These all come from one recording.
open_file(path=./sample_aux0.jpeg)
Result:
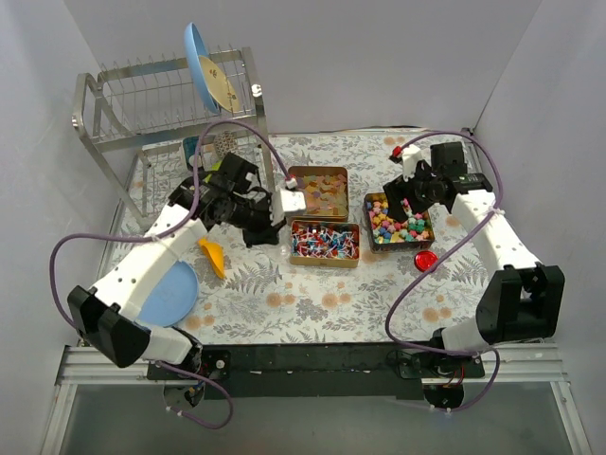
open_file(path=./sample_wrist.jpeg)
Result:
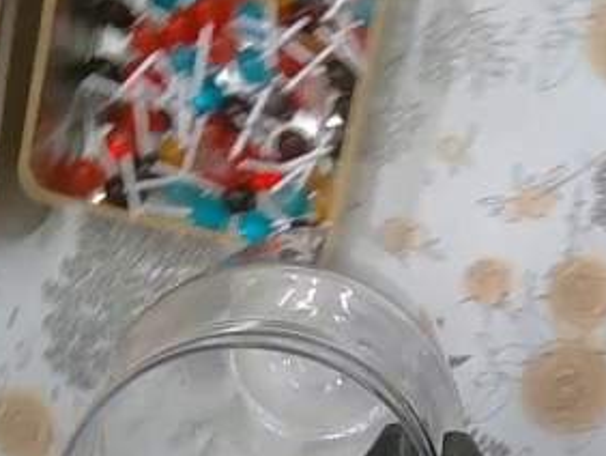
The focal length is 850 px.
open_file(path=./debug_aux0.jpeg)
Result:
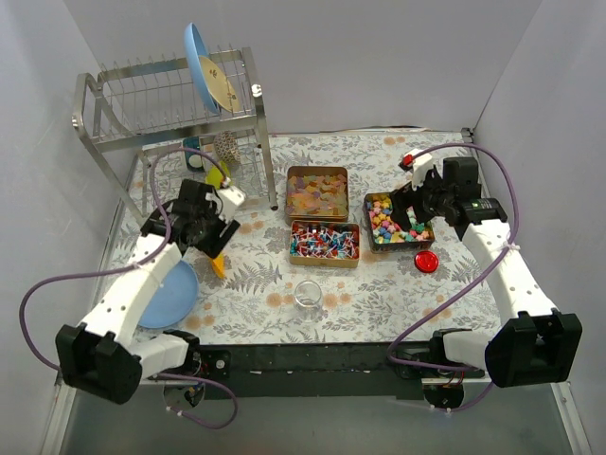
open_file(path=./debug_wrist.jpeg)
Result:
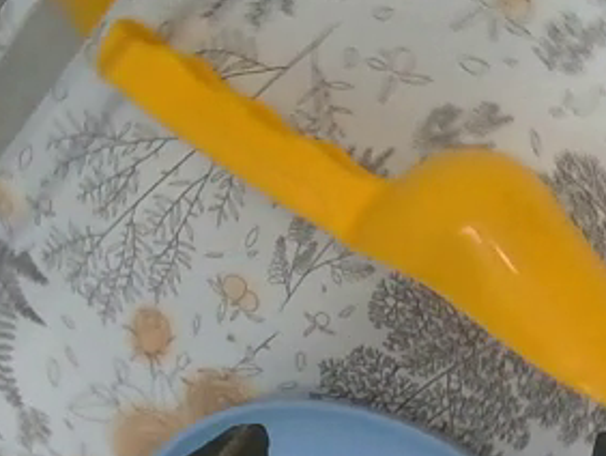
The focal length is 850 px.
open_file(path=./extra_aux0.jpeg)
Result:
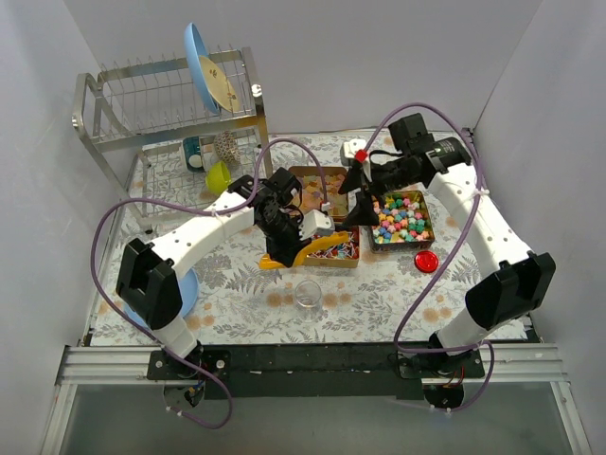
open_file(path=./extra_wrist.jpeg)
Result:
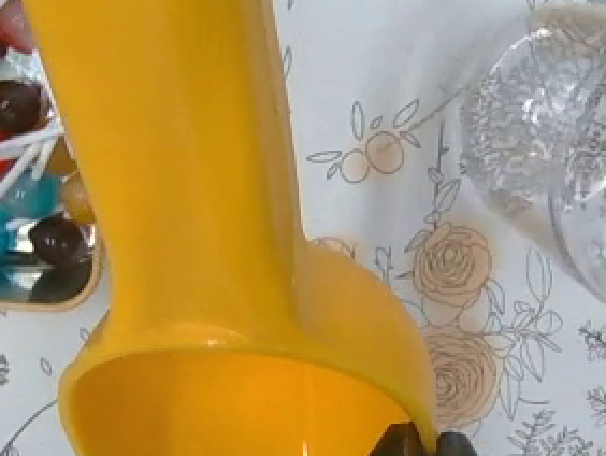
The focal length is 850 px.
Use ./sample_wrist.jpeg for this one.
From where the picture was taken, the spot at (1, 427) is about 0.38 m away.
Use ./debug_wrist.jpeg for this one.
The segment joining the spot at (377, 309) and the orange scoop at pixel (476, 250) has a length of 0.08 m.
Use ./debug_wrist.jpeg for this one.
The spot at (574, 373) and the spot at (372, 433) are 0.10 m apart.
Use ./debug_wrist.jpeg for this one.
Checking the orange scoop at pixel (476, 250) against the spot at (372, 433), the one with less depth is the orange scoop at pixel (476, 250).
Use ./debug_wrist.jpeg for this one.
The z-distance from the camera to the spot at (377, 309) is 0.30 m.
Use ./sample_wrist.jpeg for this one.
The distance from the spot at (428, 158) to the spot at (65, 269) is 0.16 m.
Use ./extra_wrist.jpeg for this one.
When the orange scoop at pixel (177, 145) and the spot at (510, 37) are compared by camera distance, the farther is the spot at (510, 37).
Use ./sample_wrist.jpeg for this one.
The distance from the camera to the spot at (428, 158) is 0.35 m.
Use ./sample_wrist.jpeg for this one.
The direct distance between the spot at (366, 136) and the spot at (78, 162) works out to 0.12 m.
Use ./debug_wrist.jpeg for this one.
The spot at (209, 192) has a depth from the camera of 0.32 m.
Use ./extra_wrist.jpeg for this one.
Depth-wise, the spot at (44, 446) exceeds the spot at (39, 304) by 0.06 m.
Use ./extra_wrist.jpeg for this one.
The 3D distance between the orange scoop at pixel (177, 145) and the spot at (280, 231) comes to 0.02 m.
